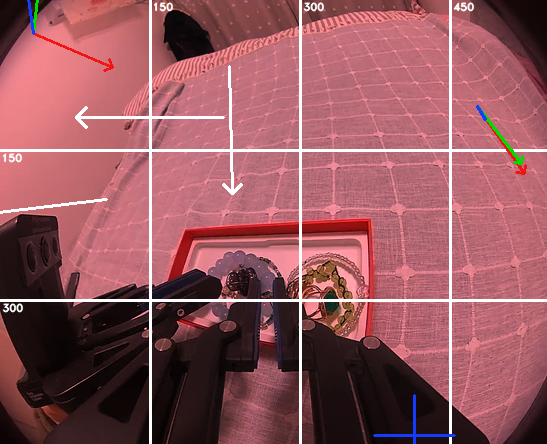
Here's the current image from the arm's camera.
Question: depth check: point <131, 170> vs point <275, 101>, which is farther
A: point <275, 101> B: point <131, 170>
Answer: B

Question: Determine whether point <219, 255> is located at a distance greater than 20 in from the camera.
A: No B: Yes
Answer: A

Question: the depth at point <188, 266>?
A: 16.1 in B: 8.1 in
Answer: B

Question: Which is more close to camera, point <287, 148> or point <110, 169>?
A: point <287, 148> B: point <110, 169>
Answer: A

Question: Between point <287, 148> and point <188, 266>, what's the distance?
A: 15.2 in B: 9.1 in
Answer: B

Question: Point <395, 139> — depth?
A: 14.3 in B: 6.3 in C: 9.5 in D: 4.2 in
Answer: C

